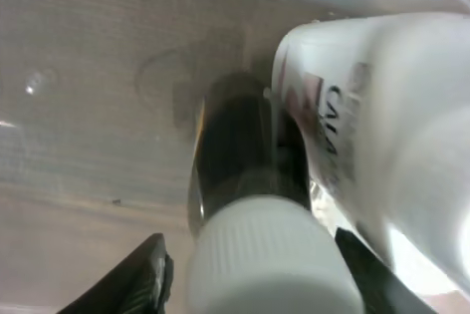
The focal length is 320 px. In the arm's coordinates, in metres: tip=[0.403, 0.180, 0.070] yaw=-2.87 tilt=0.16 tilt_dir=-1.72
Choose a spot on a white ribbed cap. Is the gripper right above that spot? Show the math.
White ribbed cap: at (264, 253)
Where the gripper would land: (228, 160)
Offset right in the image ≈ 0.004 m
Offset up in the image ≈ 0.021 m, after correcting for the viewing angle (in raw pixels, the point is below the landing spot)
Image right, in the arm's axes = (cos(yaw), sin(yaw)) = (cos(-2.87), sin(-2.87)) = (-0.963, -0.268)
Image up, in the arm's axes = (-sin(yaw), cos(yaw)) = (0.268, -0.963)
Move = offset right × image right + offset up × image up = 0.004 × (-0.963, -0.268) + 0.021 × (0.268, -0.963) = (0.002, -0.021) m
New position = tip + move = (0.403, 0.180) + (0.002, -0.021) = (0.405, 0.159) m
Length of the move = √(0.002² + (-0.021)²) = 0.021 m
Lined up (within 0.02 m)? 0.021 ≥ 0.02, so no
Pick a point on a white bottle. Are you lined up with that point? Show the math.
White bottle: at (399, 114)
Where the gripper would land: (228, 160)
Offset right in the image ≈ 0.038 m
Offset up in the image ≈ 0.043 m
Image right, in the arm's axes = (cos(yaw), sin(yaw)) = (cos(-2.87), sin(-2.87)) = (-0.963, -0.268)
Image up, in the arm's axes = (-sin(yaw), cos(yaw)) = (0.268, -0.963)
Move = offset right × image right + offset up × image up = 0.038 × (-0.963, -0.268) + 0.043 × (0.268, -0.963) = (-0.025, -0.052) m
New position = tip + move = (0.403, 0.180) + (-0.025, -0.052) = (0.378, 0.128) m
Length of the move = √((-0.025)² + (-0.052)²) = 0.058 m
Lined up (within 0.02 m)? 0.058 ≥ 0.02, so no
